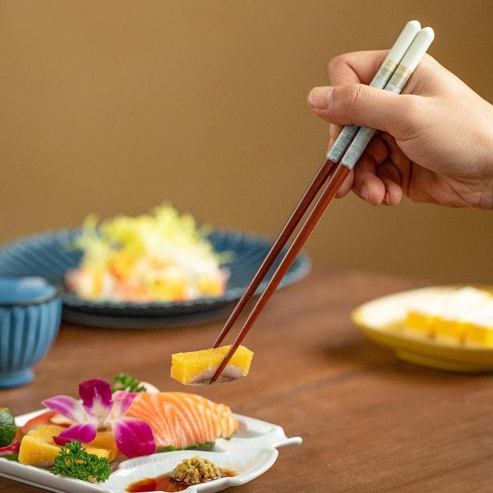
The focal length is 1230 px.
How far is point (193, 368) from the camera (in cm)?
64.5
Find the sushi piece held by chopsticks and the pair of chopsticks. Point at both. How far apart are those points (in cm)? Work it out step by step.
Sushi piece held by chopsticks: at (209, 366), depth: about 65.1 cm
Pair of chopsticks: at (331, 175), depth: about 69.2 cm
Offset across the image: about 12.3 cm
Depth offset = 69.2 - 65.1 = 4.1 cm
Straight-line distance = sqrt(offset across the image^2 + depth offset^2) = sqrt(12.3^2 + 4.1^2) = 13.0 cm
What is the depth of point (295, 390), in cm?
81.8
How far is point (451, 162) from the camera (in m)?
0.757
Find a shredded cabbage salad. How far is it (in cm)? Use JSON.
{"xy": [147, 259], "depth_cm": 105.3}
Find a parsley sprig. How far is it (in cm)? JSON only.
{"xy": [81, 464], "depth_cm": 62.0}
